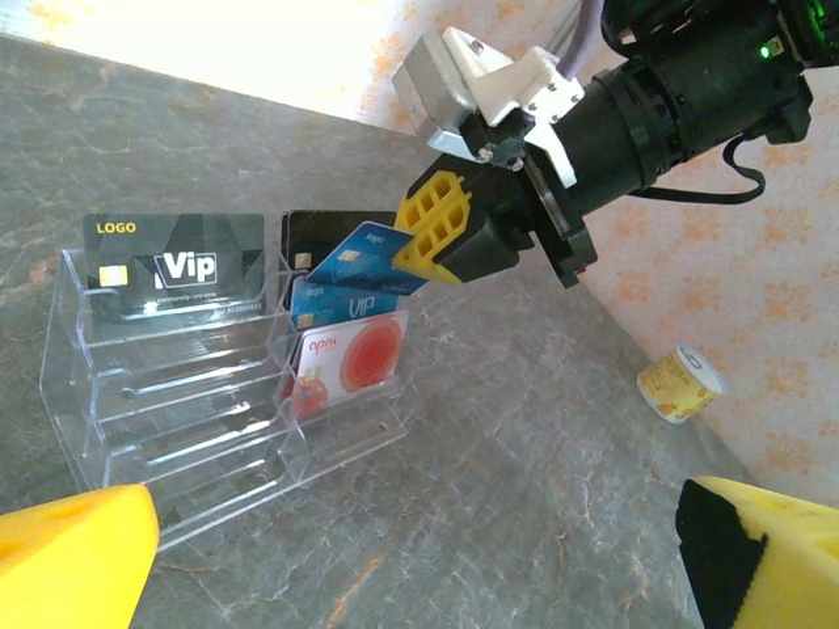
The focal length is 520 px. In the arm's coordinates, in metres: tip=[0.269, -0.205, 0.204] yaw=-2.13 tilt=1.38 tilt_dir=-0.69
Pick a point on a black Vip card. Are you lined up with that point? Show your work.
Black Vip card: pixel (164, 262)
Spot straight below the gripper: below the image
Error right in the image ~ -0.077 m
Error up in the image ~ 0.146 m
Image right, in the arm's axes = (cos(yaw), sin(yaw)) = (cos(-2.13), sin(-2.13)) = (-0.531, -0.848)
Image up, in the arm's axes = (-sin(yaw), cos(yaw)) = (0.848, -0.531)
Move = error right * image right + error up * image up = -0.077 * (-0.531, -0.848) + 0.146 * (0.848, -0.531) = (0.165, -0.012) m
New position = tip + move = (0.269, -0.205) + (0.165, -0.012) = (0.434, -0.217) m
Distance to move = sqrt(0.165**2 + (-0.012)**2) = 0.165 m
Lined up (within 0.02 m)? 0.165 >= 0.02, so no
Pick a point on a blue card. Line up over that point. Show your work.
Blue card: pixel (359, 265)
Spot straight below the gripper: below the image
Error right in the image ~ 0.009 m
Error up in the image ~ 0.186 m
Image right, in the arm's axes = (cos(yaw), sin(yaw)) = (cos(-2.13), sin(-2.13)) = (-0.531, -0.848)
Image up, in the arm's axes = (-sin(yaw), cos(yaw)) = (0.848, -0.531)
Move = error right * image right + error up * image up = 0.009 * (-0.531, -0.848) + 0.186 * (0.848, -0.531) = (0.153, -0.106) m
New position = tip + move = (0.269, -0.205) + (0.153, -0.106) = (0.422, -0.311) m
Distance to move = sqrt(0.153**2 + (-0.106)**2) = 0.186 m
Lined up before moving (within 0.02 m)? 0.186 >= 0.02, so no
